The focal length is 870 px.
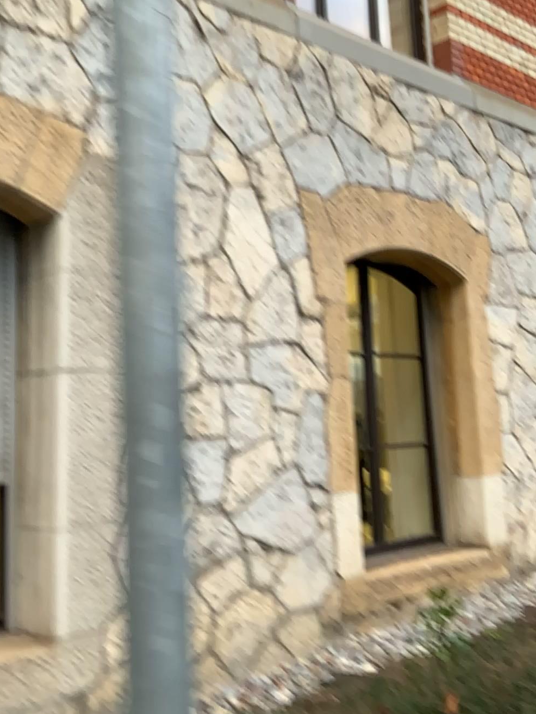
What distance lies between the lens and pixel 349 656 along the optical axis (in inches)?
180

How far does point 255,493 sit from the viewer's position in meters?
4.57

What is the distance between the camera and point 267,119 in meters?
4.89

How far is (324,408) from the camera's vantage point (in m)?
4.98

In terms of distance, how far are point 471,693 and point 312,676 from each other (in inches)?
55.7

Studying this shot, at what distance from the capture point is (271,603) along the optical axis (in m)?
4.60

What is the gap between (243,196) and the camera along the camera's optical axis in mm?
4640

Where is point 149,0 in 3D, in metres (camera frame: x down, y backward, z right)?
(-0.45, -1.08, -0.15)

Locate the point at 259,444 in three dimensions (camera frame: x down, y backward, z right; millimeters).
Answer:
(454, -4603, -44)

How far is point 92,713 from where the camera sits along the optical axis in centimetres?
370

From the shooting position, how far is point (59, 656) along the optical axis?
3.63 meters

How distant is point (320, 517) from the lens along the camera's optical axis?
4879mm

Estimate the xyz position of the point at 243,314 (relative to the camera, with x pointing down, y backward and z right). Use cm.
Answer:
(-22, -455, -13)
